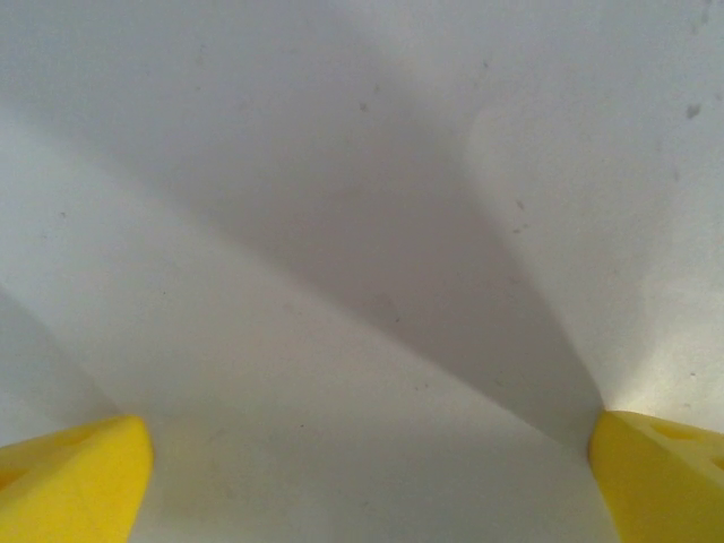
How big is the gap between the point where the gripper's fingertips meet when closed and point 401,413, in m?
0.008

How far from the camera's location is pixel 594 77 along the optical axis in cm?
7.6

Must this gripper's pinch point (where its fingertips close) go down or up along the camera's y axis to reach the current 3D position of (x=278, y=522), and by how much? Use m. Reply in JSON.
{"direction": "down", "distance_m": 0.025}

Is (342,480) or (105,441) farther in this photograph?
(342,480)

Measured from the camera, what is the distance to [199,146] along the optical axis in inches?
3.30

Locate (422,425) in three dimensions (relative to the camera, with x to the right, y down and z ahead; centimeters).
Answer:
(1.3, 3.3, 9.6)

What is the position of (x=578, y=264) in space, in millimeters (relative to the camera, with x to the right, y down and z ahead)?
(41, -1, 84)

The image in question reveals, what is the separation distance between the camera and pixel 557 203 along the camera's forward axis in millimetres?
82

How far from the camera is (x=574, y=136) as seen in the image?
78 mm

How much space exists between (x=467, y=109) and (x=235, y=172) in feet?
0.14

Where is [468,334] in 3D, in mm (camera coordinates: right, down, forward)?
(21, 13, 90)

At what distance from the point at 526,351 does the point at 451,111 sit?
0.161 ft

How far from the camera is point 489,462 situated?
0.318 ft

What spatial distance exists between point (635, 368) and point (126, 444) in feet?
0.34

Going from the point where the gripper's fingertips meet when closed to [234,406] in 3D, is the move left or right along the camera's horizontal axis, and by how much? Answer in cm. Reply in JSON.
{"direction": "left", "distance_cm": 3.0}

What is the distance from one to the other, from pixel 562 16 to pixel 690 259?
5.0 cm

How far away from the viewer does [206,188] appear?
0.09 metres

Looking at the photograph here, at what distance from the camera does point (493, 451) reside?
3.79 inches

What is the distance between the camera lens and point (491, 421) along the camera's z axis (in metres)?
0.09

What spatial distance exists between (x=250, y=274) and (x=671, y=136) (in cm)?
8.1

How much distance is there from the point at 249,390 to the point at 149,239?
0.125 ft

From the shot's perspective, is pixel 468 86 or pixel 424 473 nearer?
pixel 468 86

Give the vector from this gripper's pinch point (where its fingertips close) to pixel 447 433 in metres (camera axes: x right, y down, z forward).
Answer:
(0.017, 0.000, 0.002)

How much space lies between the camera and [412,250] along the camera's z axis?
3.38 inches

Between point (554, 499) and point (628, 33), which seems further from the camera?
point (554, 499)
